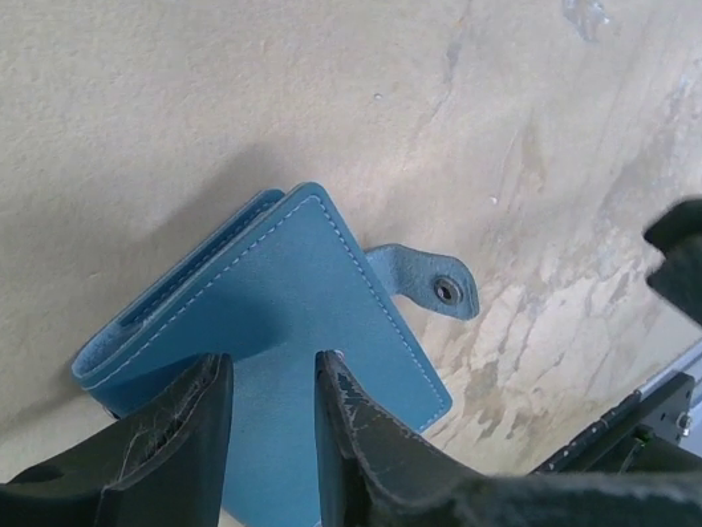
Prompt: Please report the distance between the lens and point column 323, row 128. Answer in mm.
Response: About 170 mm

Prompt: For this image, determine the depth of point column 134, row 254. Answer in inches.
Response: About 5.6 in

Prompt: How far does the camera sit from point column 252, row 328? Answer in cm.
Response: About 14.8 cm

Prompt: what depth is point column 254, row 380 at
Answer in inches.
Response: About 6.1 in

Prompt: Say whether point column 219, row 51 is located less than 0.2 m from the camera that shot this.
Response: Yep

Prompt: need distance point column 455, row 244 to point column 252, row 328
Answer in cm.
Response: About 10.8 cm

